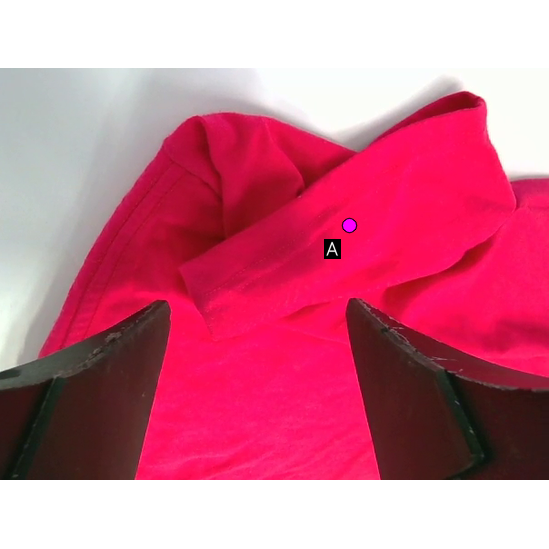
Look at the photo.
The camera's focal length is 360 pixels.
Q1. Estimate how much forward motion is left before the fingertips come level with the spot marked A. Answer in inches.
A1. 1.7 inches

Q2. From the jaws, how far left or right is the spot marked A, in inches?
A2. 1.8 inches to the right

